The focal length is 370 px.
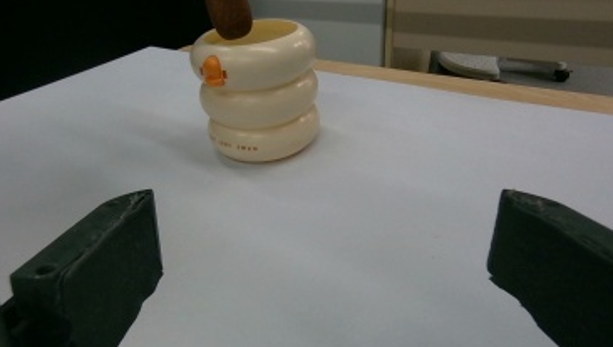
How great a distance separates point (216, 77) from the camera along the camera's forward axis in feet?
0.86

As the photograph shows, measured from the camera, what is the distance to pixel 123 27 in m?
1.10

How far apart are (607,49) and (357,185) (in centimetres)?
129.5

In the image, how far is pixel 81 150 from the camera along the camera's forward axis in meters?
0.36

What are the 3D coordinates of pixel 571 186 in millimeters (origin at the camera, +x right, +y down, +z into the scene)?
(186, 10, 261)

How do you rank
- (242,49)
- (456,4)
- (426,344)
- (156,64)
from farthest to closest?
(456,4), (156,64), (242,49), (426,344)

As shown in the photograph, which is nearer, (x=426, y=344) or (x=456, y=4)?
(x=426, y=344)

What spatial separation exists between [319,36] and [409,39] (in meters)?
0.40

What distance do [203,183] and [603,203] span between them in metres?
0.28

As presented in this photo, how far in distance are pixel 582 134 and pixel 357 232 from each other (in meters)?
0.22

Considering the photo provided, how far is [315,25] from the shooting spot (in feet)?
5.29

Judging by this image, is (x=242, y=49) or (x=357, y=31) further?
(x=357, y=31)

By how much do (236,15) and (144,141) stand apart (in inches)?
6.55

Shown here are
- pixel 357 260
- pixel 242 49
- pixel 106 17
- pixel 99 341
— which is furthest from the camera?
pixel 106 17

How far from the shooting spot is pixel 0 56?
0.85 meters

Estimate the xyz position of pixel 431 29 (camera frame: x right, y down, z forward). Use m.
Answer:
(0.468, -0.542, 1.397)

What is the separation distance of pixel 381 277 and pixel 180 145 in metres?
0.24

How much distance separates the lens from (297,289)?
0.671 feet

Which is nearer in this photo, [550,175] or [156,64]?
[550,175]

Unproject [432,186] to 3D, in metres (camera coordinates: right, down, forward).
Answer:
(0.093, 0.010, 0.273)

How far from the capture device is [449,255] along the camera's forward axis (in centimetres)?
21.8

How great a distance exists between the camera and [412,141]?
326 millimetres

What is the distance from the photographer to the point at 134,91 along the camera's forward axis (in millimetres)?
484
